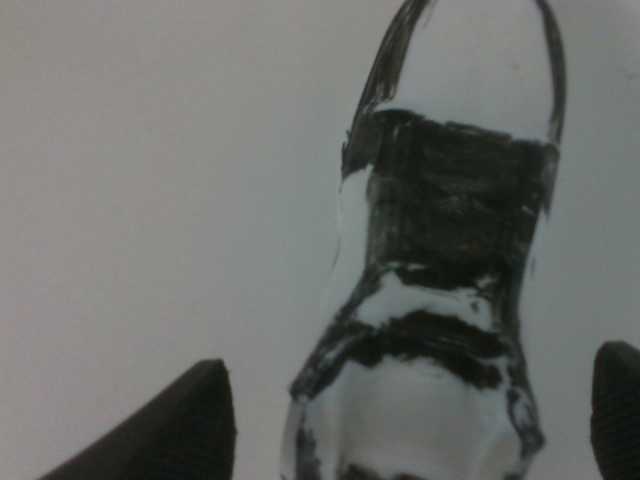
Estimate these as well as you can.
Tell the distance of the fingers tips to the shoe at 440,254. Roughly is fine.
3 cm

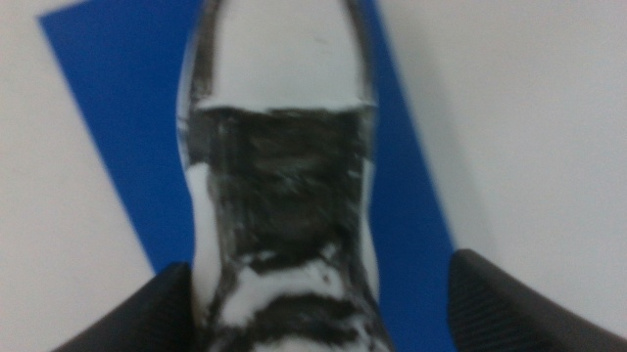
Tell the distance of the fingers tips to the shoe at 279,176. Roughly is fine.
4 cm

